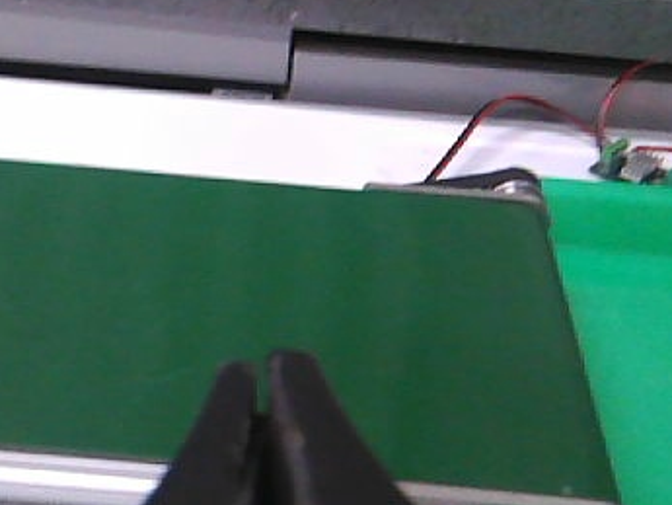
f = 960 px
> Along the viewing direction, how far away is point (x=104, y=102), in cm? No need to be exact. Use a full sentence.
Point (x=104, y=102) appears at a camera distance of 57 cm.
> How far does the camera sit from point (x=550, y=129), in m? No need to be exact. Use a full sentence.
Seen from the camera, point (x=550, y=129) lies at a depth of 0.59 m.
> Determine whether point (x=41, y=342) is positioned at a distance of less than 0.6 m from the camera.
Yes.
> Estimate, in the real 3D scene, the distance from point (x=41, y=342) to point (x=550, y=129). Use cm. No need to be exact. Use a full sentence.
The vector from point (x=41, y=342) to point (x=550, y=129) has a length of 36 cm.
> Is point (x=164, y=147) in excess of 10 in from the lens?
Yes.
